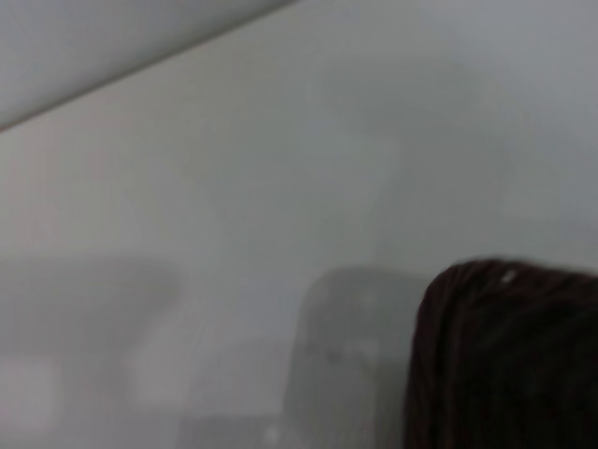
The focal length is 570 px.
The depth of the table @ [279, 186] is 13.8 inches.
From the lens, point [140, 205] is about 13.0 inches away.
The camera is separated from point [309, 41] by 15.8 inches.
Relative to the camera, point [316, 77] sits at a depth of 15.3 inches.
